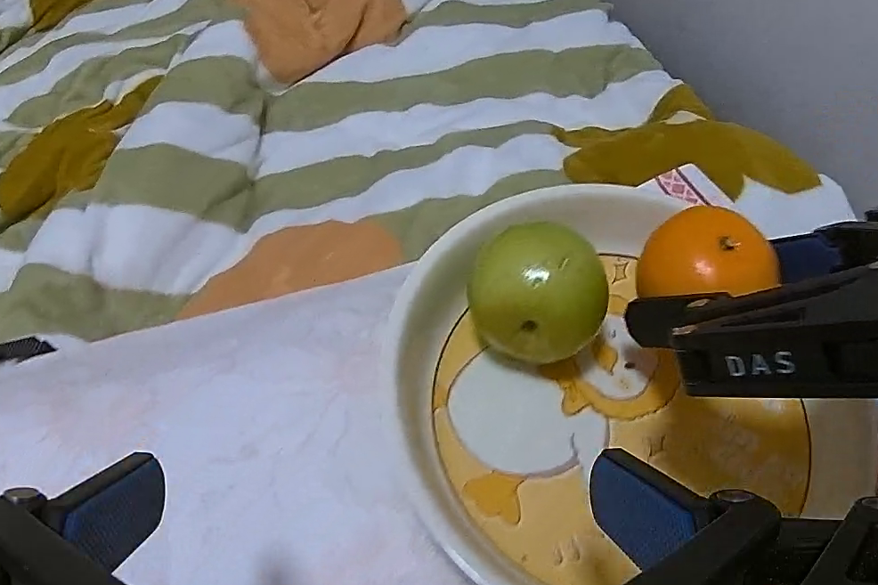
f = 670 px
Is the breadth of the green apple smaller than 10cm? Return a boolean. True
How far does the cream plate lie from the point of view of this shot? Answer in a sentence. The depth is 23.6cm.
Need depth of the green apple from the camera. Answer in a sentence. Its depth is about 23.3cm.
